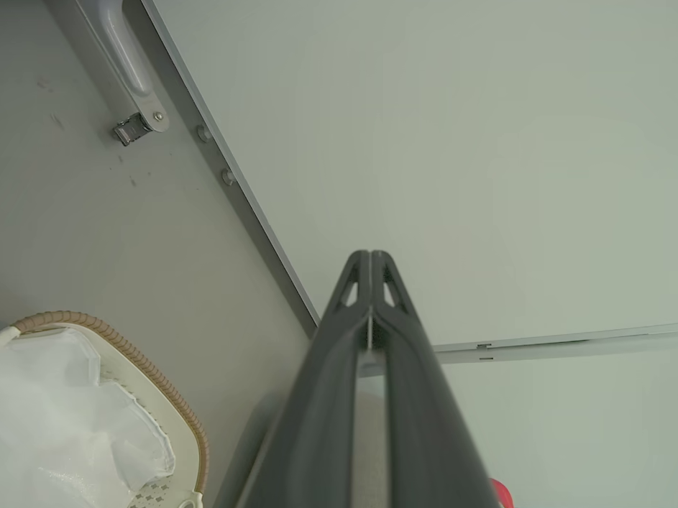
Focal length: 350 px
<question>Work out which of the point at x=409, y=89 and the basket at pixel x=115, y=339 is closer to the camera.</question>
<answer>the basket at pixel x=115, y=339</answer>
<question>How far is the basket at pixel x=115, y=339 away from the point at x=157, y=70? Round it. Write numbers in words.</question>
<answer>twenty-one inches</answer>
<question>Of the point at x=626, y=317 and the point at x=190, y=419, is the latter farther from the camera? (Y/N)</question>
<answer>N</answer>
